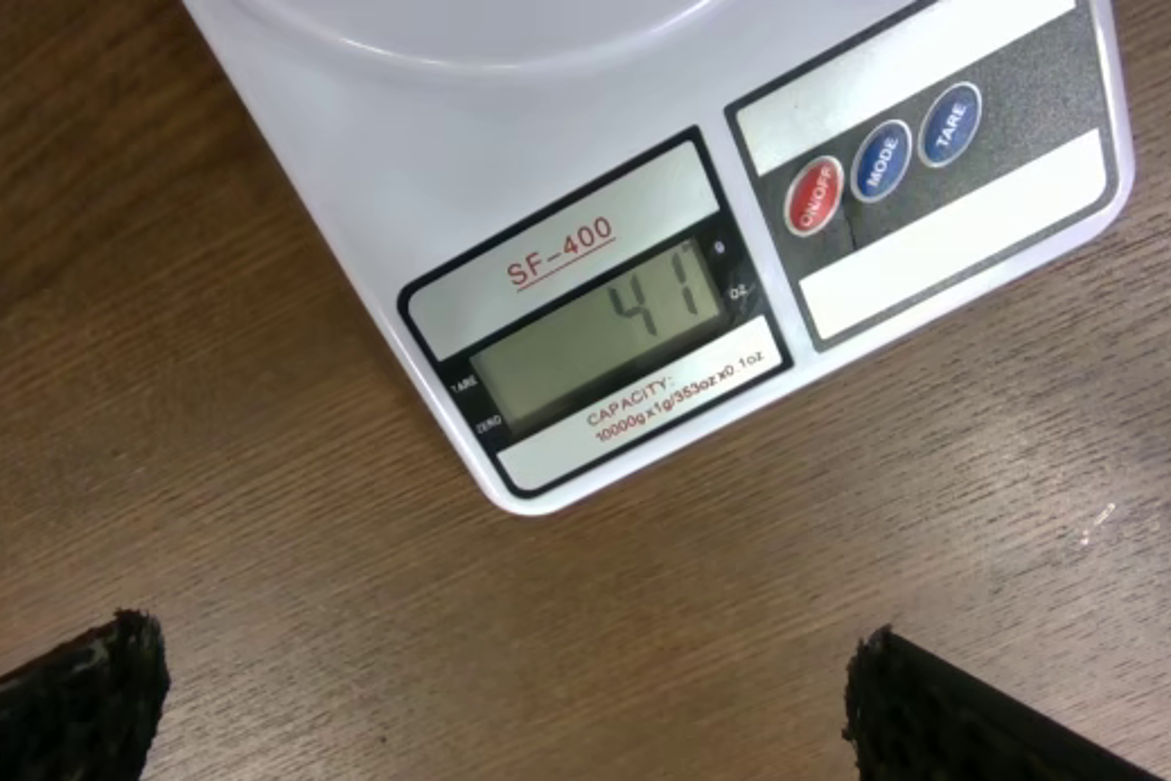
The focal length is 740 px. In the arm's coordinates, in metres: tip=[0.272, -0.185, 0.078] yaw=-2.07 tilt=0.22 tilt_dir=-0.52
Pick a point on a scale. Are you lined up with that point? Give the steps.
Scale: pixel (657, 199)
Going straight down, the gripper lands at: (515, 482)
Offset right in the image ~ 0.028 m
Offset up in the image ~ 0.061 m
Image right, in the arm's axes = (cos(yaw), sin(yaw)) = (cos(-2.07), sin(-2.07)) = (-0.479, -0.878)
Image up, in the arm's axes = (-sin(yaw), cos(yaw)) = (0.878, -0.479)
Move = offset right * image right + offset up * image up = 0.028 * (-0.479, -0.878) + 0.061 * (0.878, -0.479) = (0.040, -0.054) m
Target = tip + move = (0.272, -0.185) + (0.040, -0.054) = (0.312, -0.239) m
Length of the move = sqrt(0.040**2 + (-0.054)**2) = 0.067 m
Lined up (within 0.02 m)? 0.067 >= 0.02, so no
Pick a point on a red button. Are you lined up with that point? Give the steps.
Red button: pixel (813, 202)
Going straight down, the gripper lands at: (515, 482)
Offset right in the image ~ 0.060 m
Offset up in the image ~ 0.061 m
Image right, in the arm's axes = (cos(yaw), sin(yaw)) = (cos(-2.07), sin(-2.07)) = (-0.479, -0.878)
Image up, in the arm's axes = (-sin(yaw), cos(yaw)) = (0.878, -0.479)
Move = offset right * image right + offset up * image up = 0.060 * (-0.479, -0.878) + 0.061 * (0.878, -0.479) = (0.025, -0.082) m
Target = tip + move = (0.272, -0.185) + (0.025, -0.082) = (0.297, -0.267) m
Length of the move = sqrt(0.025**2 + (-0.082)**2) = 0.086 m
Lined up (within 0.02 m)? 0.086 >= 0.02, so no
